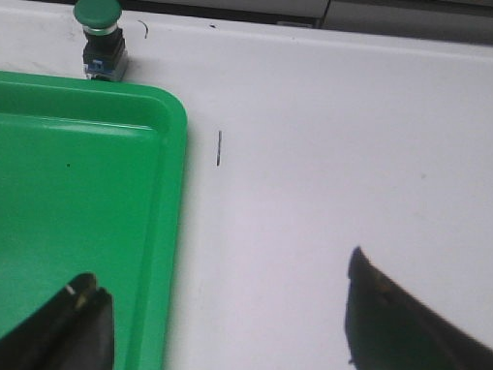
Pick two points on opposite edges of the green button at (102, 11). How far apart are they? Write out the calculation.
Physical size ≈ 3.7 cm
Edges: (74, 11), (121, 11)
Size in the image = 121 − 74 = 47 px
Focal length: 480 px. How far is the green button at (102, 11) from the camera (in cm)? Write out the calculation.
Depth = focal length × physical size / size in the image = 480 × 3.7 / 47 = 37.8 cm
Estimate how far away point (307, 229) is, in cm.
38.2
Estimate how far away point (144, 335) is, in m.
0.296
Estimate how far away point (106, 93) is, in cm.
39.8
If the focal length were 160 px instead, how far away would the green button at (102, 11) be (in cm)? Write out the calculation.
Depth = focal length × physical size / size in the image = 160 × 3.7 / 47 = 12.6 cm
